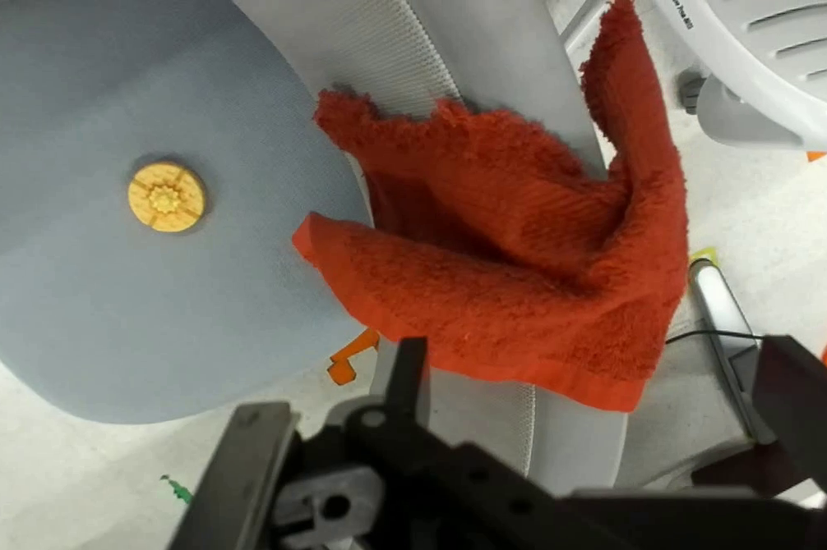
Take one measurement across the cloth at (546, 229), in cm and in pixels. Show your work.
Actual span ≈ 16.0 cm
Edge pixels: (336, 295), (684, 187)
Span in the image = √((684 - 336)² + (295 - 187)²) = 364 px
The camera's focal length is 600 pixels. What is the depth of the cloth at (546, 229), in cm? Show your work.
Distance = focal length · actual span / span in the image = 600 · 16.0 / 364 = 26.4 cm
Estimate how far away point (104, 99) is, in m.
0.607
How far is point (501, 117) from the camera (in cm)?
24.2
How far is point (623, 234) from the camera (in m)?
0.234
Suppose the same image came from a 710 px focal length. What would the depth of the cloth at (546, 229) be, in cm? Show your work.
Distance = focal length · actual span / span in the image = 710 · 16.0 / 364 = 31.2 cm
